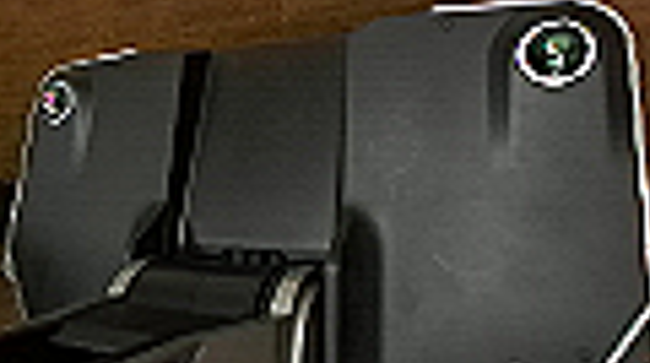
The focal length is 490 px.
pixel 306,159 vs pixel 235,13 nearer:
pixel 306,159
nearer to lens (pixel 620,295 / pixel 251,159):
pixel 620,295
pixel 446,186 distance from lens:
424 millimetres
